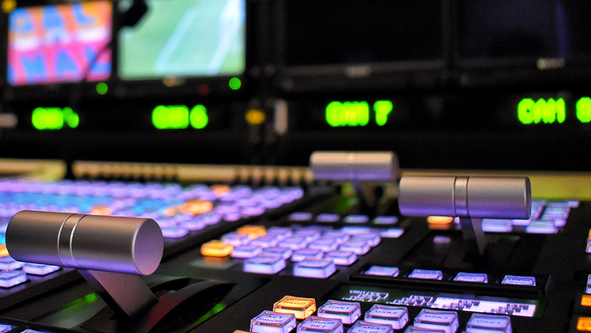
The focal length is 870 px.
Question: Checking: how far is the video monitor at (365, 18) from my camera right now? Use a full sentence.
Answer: The z-distance from the camera to the video monitor at (365, 18) is 1.09 m.

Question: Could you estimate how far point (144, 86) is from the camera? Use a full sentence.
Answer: From the look of it, point (144, 86) is 1.22 m from the camera.

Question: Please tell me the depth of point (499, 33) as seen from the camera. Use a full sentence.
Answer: The depth of point (499, 33) is 1.02 m.

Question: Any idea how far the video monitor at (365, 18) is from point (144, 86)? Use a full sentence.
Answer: Going straight from the video monitor at (365, 18) to point (144, 86) covers 0.32 m.

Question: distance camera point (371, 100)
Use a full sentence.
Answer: Point (371, 100) sits 1.09 m from the camera.

